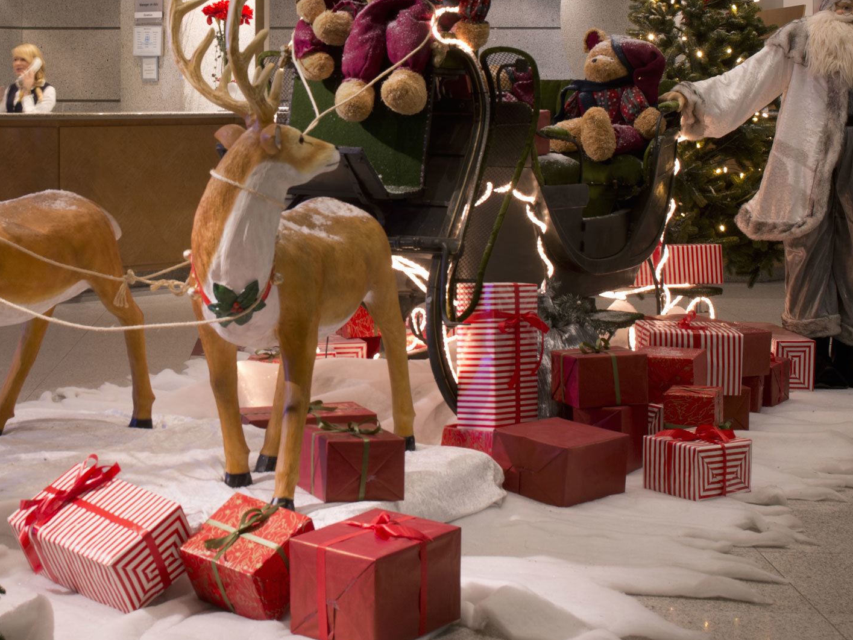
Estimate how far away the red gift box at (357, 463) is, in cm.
345.3
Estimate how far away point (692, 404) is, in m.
4.207
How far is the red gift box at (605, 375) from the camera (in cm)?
403.9
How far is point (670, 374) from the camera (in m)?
4.383
